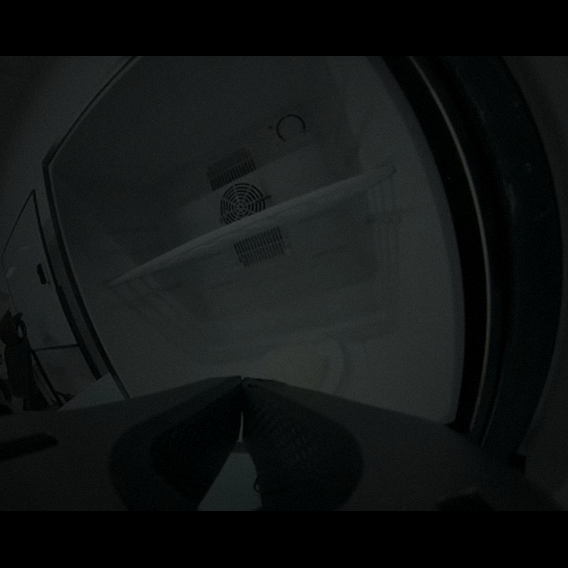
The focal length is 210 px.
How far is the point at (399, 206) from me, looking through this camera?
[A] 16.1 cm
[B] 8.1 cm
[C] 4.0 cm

A

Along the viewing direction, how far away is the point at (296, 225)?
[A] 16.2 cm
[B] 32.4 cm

B

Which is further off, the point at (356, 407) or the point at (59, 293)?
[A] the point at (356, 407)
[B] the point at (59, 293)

B

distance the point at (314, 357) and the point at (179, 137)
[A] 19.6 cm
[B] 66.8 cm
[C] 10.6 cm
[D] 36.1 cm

D

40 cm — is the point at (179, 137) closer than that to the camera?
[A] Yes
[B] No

A

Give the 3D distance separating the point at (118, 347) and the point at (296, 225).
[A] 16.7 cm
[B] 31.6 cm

B

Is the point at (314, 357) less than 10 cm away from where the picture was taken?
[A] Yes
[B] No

B

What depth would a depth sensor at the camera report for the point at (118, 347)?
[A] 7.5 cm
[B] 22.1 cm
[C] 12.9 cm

B

